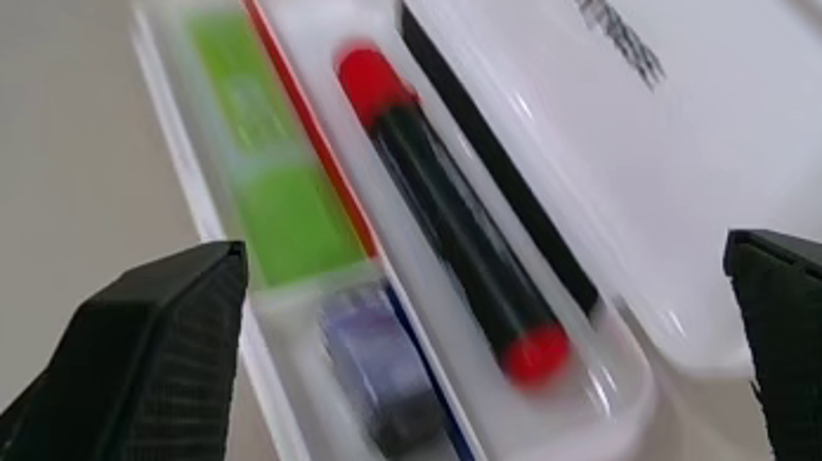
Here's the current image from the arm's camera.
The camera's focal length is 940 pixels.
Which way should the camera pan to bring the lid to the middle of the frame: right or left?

right

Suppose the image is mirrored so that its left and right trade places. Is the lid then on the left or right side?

left

